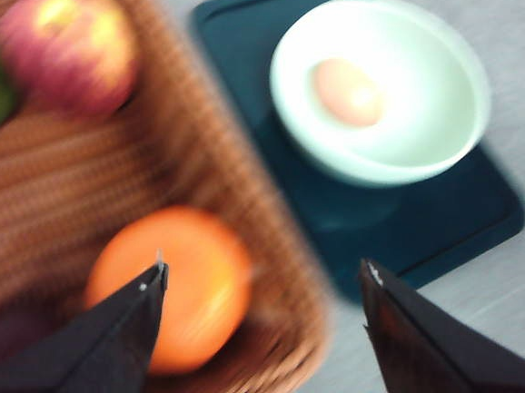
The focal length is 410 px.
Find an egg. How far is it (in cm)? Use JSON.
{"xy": [345, 91], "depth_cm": 32.2}
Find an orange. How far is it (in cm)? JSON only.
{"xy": [206, 301], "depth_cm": 19.0}
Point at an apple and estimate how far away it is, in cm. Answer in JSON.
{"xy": [67, 43], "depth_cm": 22.4}
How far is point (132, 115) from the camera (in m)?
0.29
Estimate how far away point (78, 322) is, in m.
0.09
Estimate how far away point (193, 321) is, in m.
0.19
